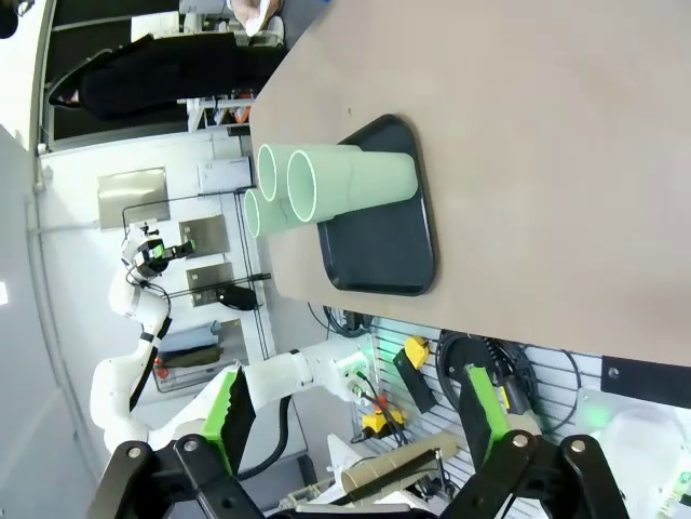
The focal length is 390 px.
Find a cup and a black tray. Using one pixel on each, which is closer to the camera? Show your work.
Cup: at (329, 184), depth ≈ 43.7 cm
Black tray: at (378, 249), depth ≈ 62.9 cm
Comparison: 43.7 < 62.9
Closer: cup
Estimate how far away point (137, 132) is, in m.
3.665
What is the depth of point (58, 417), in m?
2.779
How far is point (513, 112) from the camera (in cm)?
35.8
